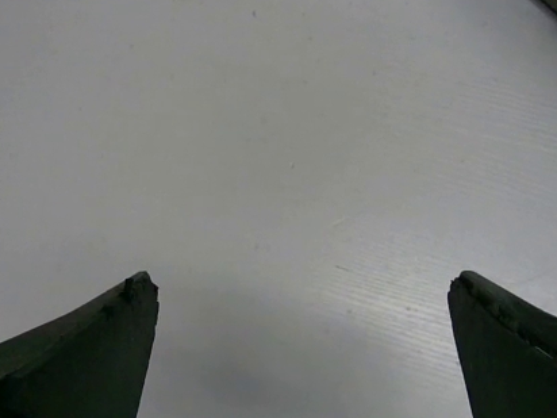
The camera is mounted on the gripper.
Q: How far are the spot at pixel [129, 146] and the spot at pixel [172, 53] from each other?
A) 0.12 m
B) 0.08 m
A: B
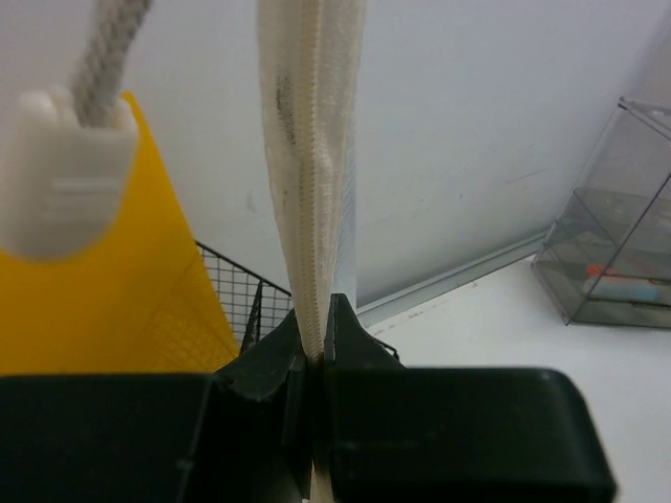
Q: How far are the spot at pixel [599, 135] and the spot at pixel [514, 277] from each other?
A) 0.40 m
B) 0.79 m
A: A
